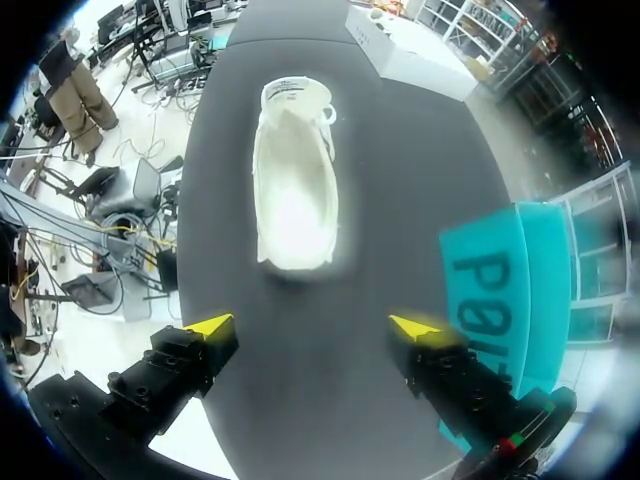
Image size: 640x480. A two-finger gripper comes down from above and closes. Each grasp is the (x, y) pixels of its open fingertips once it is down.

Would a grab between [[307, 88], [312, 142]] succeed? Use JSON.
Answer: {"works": true}

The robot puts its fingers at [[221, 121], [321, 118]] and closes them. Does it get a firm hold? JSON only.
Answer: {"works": false, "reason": "slips"}

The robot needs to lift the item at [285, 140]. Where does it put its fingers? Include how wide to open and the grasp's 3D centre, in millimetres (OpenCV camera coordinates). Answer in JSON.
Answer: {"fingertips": [[249, 173], [335, 171]], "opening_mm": 90, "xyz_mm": [-20, -73, 209]}

